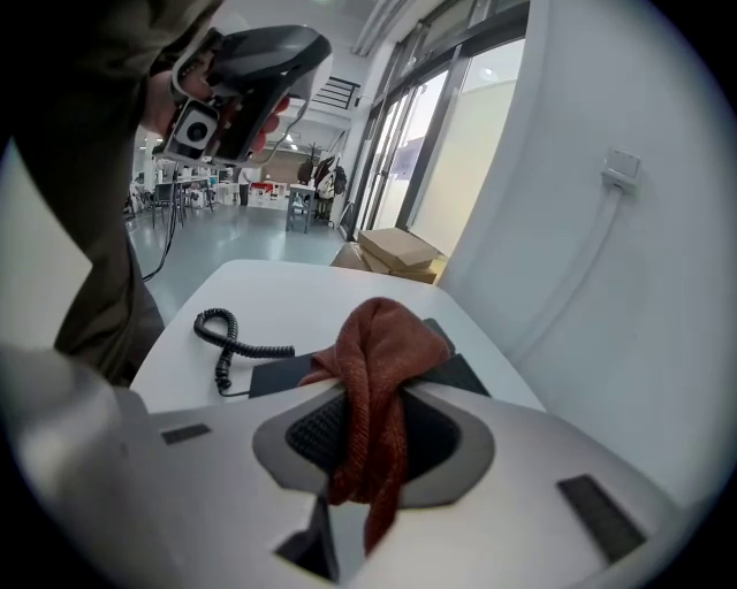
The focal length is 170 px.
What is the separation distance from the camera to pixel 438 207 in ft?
3.536

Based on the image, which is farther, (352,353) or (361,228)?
(361,228)

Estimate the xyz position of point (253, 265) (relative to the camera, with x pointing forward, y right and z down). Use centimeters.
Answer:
(34.0, -26.0, -5.8)

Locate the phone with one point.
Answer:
[466, 374]

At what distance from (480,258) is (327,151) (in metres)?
4.596

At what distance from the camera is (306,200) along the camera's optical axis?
2643mm

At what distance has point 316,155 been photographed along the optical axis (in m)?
3.326

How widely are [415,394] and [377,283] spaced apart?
34.9 cm

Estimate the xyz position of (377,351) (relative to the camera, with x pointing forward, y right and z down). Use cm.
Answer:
(10.2, 0.4, 3.6)

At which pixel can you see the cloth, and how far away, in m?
(373, 345), 0.104 m

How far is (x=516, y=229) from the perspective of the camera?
35.8cm

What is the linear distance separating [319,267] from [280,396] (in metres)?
0.370

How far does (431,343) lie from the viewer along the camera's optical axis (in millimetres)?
103

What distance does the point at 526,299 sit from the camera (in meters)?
0.337

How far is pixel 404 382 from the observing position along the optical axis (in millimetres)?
94

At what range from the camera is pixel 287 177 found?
356.9cm

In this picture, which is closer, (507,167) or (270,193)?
(507,167)

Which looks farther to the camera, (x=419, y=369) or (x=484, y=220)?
(x=484, y=220)

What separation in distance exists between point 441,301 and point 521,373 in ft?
0.916

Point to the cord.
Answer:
(225, 337)
